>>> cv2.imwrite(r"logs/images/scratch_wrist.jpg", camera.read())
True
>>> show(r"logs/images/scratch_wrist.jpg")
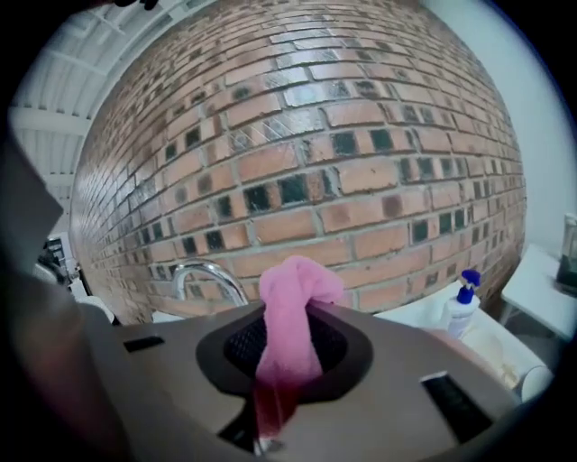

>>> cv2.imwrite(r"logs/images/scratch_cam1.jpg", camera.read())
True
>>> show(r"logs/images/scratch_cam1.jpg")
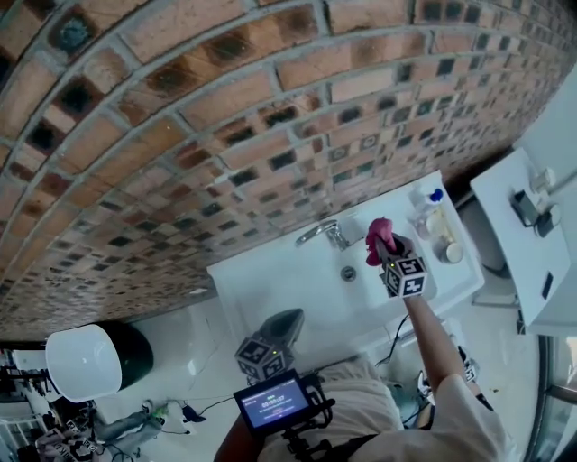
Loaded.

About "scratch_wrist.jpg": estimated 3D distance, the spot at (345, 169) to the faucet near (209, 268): 0.274 m.
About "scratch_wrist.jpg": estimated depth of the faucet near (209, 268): 0.187 m.
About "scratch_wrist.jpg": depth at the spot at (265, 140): 0.222 m.
